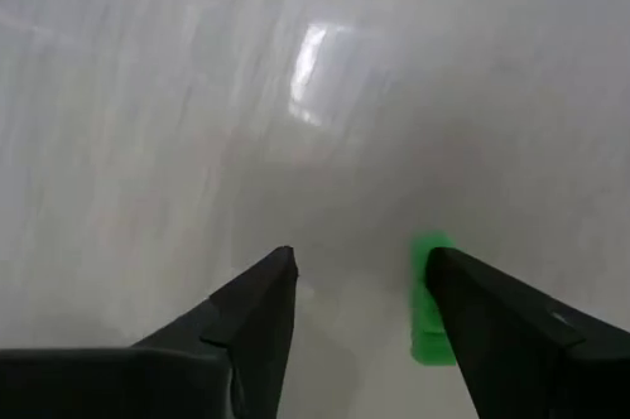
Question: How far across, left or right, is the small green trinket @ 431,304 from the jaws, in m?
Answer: It comes to 0.016 m to the right.

